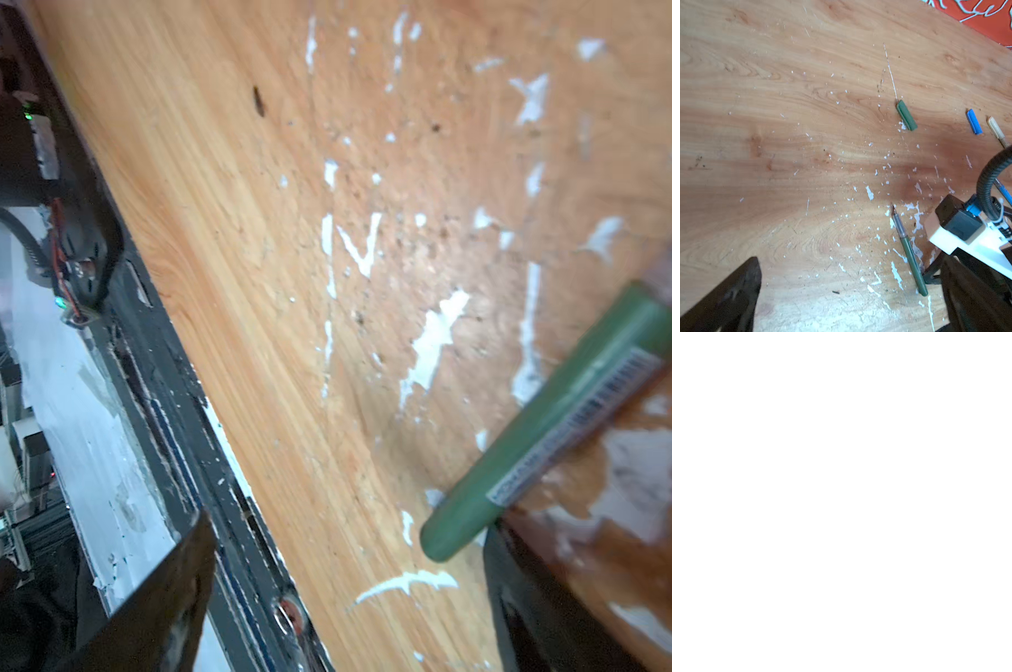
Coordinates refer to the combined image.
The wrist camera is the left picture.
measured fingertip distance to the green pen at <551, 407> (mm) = 58
